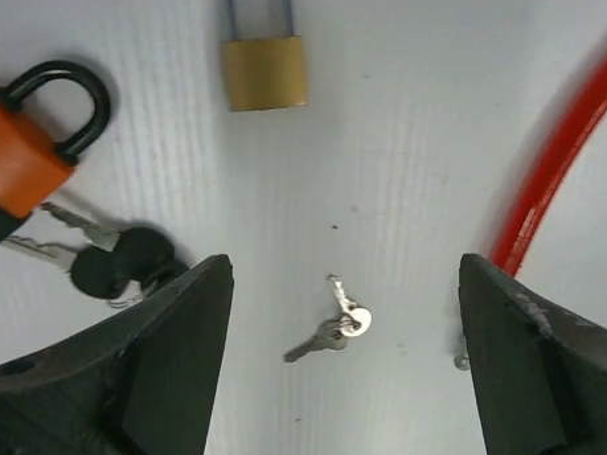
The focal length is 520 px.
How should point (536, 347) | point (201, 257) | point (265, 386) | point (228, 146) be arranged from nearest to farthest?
point (536, 347), point (228, 146), point (201, 257), point (265, 386)

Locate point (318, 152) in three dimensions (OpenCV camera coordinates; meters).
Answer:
(0.006, -0.032, 0.216)

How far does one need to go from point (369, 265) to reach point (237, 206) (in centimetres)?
6.7

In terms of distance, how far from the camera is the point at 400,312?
254 millimetres

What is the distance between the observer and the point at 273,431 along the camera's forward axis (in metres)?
0.28

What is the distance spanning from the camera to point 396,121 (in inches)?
8.37

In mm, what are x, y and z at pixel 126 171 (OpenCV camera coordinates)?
(-71, -23, 214)

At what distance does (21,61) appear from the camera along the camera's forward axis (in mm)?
194

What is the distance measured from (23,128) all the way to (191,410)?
13.0 cm

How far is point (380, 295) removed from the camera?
0.25 m

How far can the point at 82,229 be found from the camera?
0.721ft

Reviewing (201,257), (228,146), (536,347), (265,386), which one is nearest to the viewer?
(536,347)

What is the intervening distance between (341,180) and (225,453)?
0.16 metres

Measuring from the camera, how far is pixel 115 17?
7.45 inches

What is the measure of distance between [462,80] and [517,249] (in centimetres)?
8.2

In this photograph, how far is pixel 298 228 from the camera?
231mm

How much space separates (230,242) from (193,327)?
116 millimetres

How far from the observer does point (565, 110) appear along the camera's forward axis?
0.707 ft

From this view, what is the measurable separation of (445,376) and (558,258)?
0.09 m

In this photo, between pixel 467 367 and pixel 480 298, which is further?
pixel 467 367

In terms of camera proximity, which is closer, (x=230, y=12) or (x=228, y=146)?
(x=230, y=12)

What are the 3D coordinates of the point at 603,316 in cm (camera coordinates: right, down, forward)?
(16.2, 4.9, 26.7)

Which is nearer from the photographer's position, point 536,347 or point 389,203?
point 536,347
